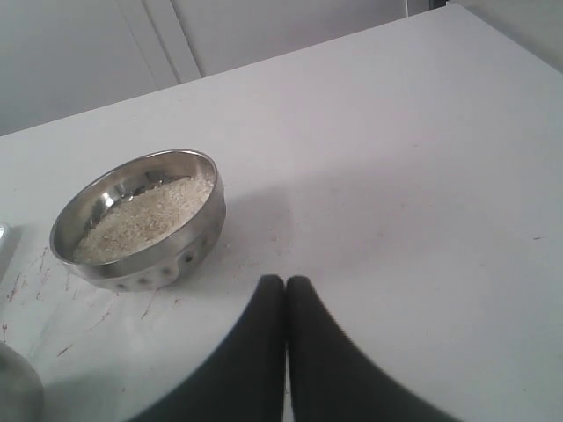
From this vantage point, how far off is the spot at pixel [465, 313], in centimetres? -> 27.5 centimetres
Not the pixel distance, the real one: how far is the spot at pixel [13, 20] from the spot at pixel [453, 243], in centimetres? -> 99.4 centimetres
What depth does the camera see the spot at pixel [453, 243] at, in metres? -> 0.317 metres
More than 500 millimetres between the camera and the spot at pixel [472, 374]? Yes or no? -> no
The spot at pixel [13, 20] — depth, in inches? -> 36.1 inches
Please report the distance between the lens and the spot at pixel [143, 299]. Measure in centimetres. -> 35.0 centimetres
